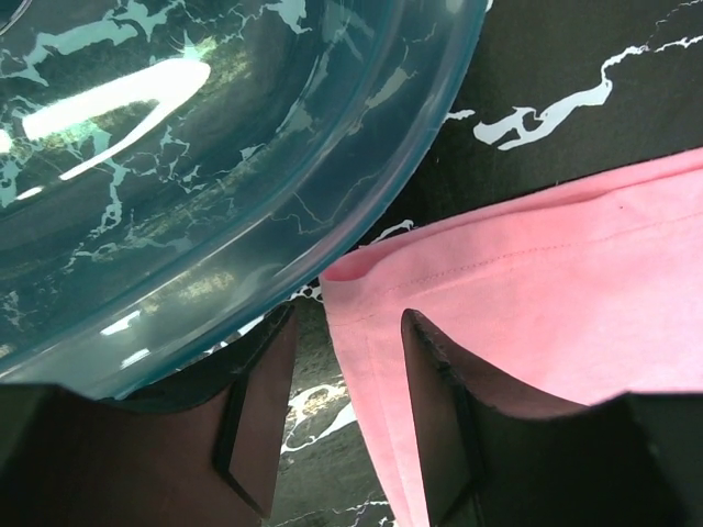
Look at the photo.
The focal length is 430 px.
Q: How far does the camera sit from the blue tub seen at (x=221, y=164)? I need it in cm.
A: About 14.4cm
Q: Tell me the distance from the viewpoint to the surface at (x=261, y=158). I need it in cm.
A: About 14.5cm
